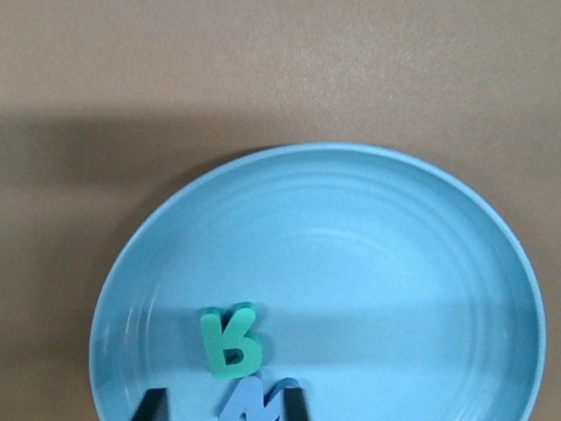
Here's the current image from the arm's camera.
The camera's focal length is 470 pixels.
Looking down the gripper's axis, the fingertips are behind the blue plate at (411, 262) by 51 millimeters.
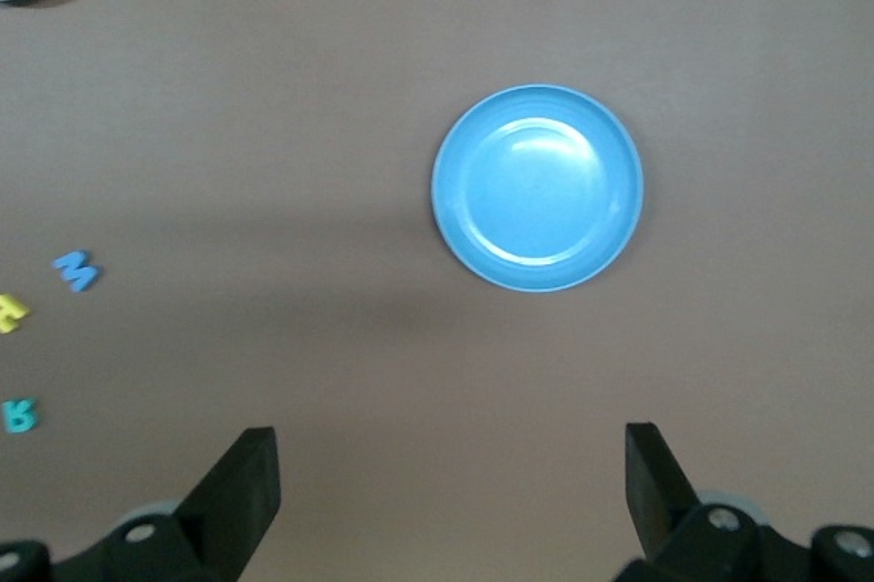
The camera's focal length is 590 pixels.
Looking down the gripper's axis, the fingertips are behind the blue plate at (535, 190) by 418 millimeters.
